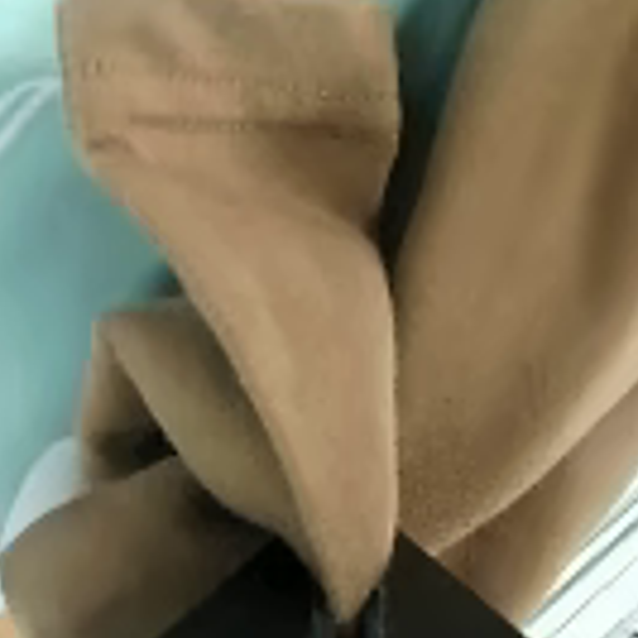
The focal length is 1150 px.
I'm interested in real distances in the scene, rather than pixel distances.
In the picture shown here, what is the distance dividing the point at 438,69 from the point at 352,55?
0.109 feet

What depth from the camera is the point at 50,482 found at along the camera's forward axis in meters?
0.24

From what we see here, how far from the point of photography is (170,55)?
0.19 metres

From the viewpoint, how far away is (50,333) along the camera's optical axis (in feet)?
0.70

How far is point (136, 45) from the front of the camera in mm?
186

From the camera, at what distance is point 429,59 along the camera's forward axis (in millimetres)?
237

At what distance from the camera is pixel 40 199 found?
0.20m

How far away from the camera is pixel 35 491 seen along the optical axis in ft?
0.77

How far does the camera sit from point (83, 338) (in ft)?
0.72

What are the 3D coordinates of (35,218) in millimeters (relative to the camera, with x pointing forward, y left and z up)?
(199, 48, 17)

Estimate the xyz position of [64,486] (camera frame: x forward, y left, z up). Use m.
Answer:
(0.240, 0.053, -0.035)

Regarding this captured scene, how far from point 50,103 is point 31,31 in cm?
1.3

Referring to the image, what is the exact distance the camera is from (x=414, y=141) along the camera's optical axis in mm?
243

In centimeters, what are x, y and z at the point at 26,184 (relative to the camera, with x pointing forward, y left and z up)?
(19.4, 4.8, 2.2)
